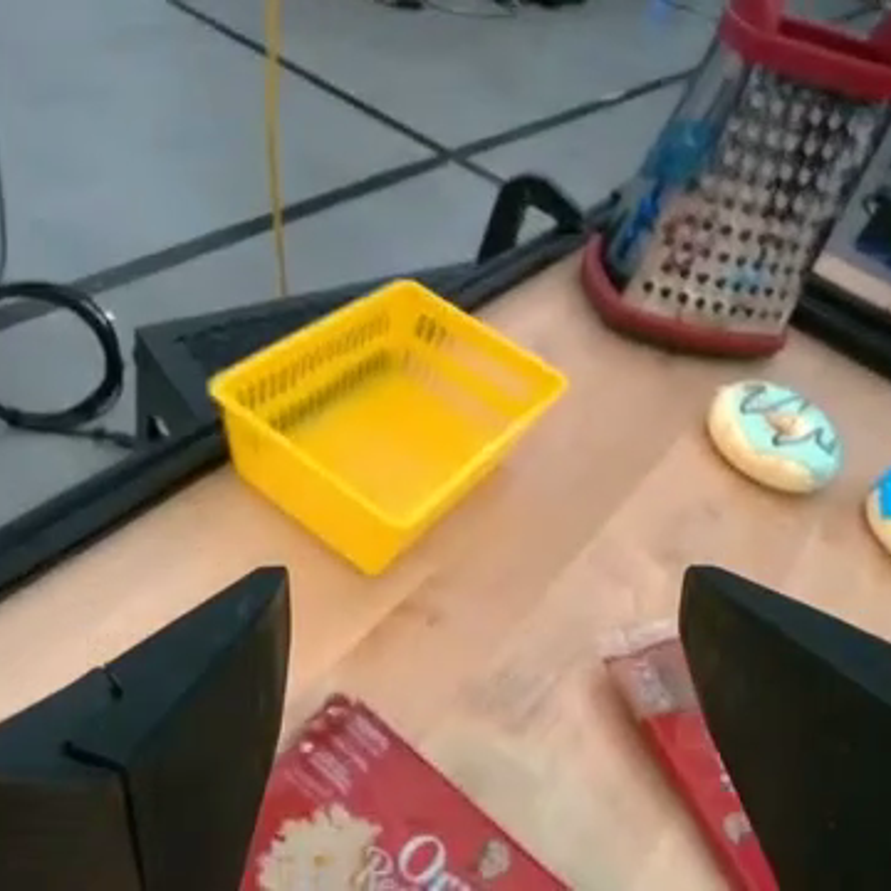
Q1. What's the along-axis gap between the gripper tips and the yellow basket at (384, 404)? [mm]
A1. 334 millimetres

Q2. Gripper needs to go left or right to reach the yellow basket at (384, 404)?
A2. left

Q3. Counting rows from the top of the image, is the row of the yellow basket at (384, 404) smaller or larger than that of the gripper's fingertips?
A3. smaller

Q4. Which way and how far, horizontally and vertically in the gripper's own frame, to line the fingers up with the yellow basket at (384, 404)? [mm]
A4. left: 25 millimetres / down: 72 millimetres

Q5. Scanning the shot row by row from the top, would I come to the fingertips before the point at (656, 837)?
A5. yes

